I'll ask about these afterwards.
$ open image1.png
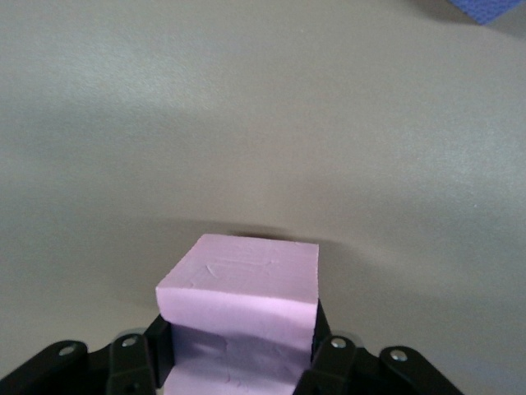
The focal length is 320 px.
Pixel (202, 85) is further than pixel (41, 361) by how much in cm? ~9.0cm
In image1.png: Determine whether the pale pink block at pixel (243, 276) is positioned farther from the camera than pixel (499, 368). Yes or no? no
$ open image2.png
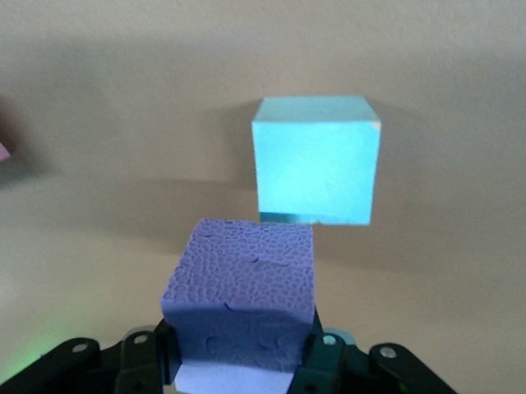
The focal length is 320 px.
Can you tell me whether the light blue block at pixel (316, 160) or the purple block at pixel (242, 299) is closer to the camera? the purple block
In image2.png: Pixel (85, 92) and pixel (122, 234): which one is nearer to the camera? pixel (85, 92)
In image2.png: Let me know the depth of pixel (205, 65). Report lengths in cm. ~19.6cm
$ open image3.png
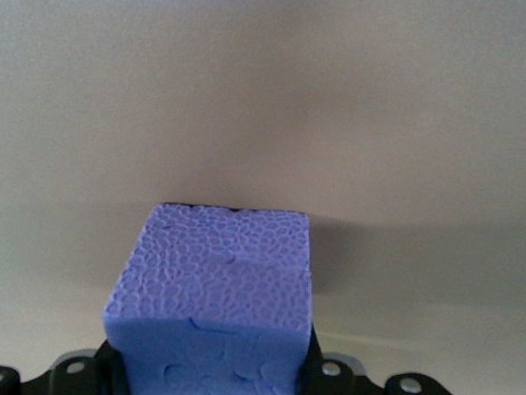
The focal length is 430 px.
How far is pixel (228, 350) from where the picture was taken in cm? ~11.9cm
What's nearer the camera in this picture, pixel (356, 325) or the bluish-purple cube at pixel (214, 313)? the bluish-purple cube at pixel (214, 313)
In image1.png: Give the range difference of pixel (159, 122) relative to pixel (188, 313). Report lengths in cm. ~7.5cm
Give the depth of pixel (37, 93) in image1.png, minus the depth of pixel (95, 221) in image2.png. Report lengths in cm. -6.6cm
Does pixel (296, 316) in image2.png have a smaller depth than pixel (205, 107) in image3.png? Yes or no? yes
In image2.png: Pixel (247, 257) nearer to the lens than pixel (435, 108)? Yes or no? yes
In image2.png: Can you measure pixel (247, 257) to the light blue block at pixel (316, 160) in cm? ~5.9cm
